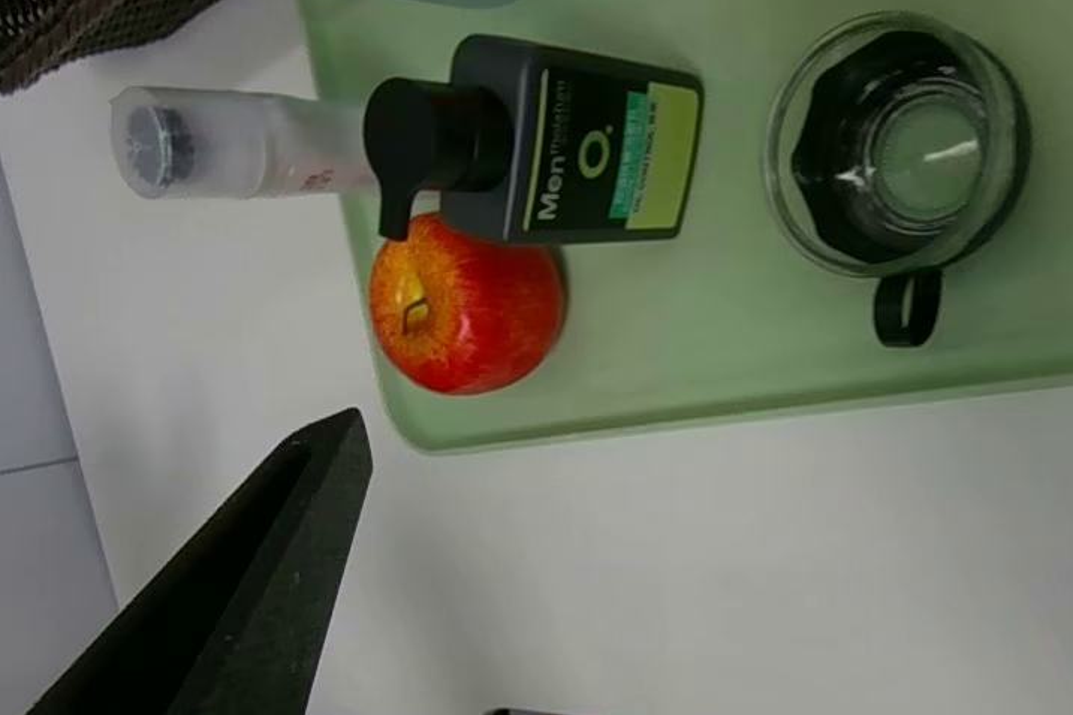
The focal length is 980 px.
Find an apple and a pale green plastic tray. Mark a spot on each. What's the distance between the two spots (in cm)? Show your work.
Apple: at (463, 293), depth ≈ 38.8 cm
Pale green plastic tray: at (716, 331), depth ≈ 39.4 cm
Offset in the image plane ≈ 10.2 cm
Depth offset = 39.4 − 38.8 = 0.6 cm
Total distance = √(offset in the image plane² + depth offset²) = √(10.2² + 0.6²) = 10.2 cm
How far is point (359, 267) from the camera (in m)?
0.513
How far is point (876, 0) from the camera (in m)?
0.333
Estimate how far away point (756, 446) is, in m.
0.392
